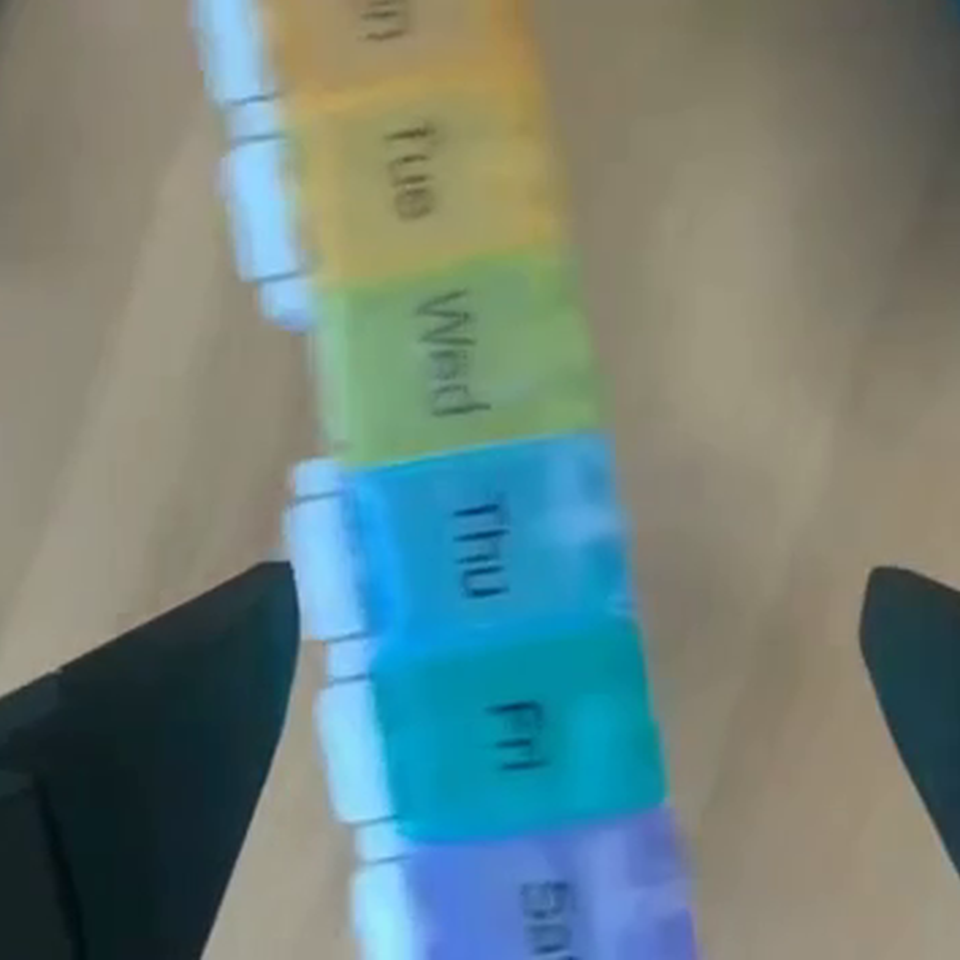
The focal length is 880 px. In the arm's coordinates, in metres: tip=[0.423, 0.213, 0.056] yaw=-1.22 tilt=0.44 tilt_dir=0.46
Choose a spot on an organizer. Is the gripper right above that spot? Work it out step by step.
Organizer: at (389, 183)
Spot straight below the gripper: (580, 597)
Offset right in the image ≈ -0.032 m
Offset up in the image ≈ 0.068 m
Image right, in the arm's axes = (cos(yaw), sin(yaw)) = (cos(-1.22), sin(-1.22)) = (0.344, -0.939)
Image up, in the arm's axes = (-sin(yaw), cos(yaw)) = (0.939, 0.344)
Move = offset right × image right + offset up × image up = -0.032 × (0.344, -0.939) + 0.068 × (0.939, 0.344) = (0.053, 0.053) m
Goal = tip + move = (0.423, 0.213) + (0.053, 0.053) = (0.476, 0.266) m
Distance to move = √(0.053² + 0.053²) = 0.075 m
Lined up (within 0.02 m)? 0.075 ≥ 0.02, so no
